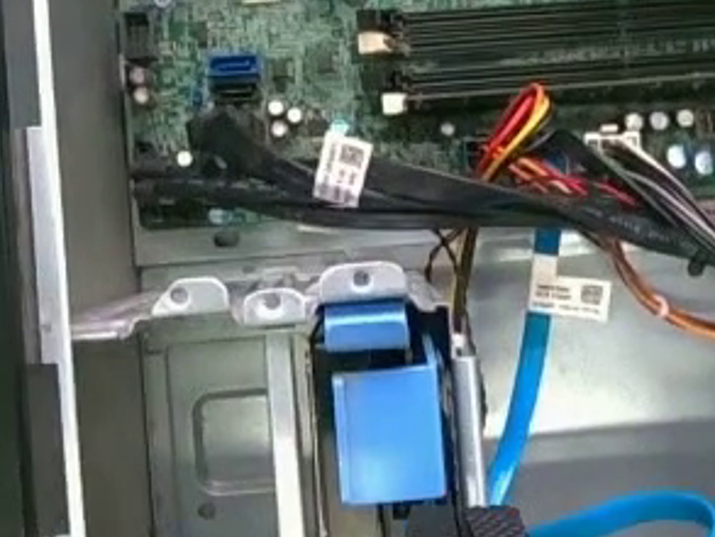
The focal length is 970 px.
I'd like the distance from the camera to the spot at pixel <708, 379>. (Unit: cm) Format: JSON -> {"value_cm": 35.1}
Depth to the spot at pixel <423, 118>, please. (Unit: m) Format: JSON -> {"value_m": 0.325}
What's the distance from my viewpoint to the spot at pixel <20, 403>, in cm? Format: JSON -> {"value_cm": 18.1}
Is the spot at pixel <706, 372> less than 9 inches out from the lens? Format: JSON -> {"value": false}
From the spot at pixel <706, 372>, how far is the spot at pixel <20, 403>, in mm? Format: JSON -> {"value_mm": 253}
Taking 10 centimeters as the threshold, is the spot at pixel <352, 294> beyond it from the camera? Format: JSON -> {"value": true}
